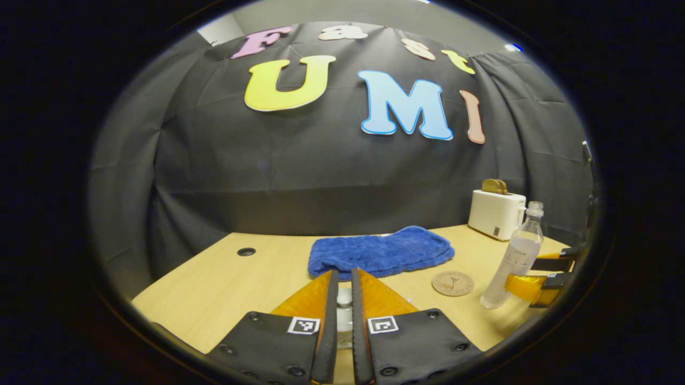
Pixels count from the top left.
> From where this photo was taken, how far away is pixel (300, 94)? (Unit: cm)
Pixel (300, 94) sits about 48.0 cm away.
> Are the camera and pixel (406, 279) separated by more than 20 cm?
Yep.
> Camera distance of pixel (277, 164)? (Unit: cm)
The camera is 52.8 cm from pixel (277, 164).
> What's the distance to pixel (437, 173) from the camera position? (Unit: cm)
Somewhere near 58.3 cm.
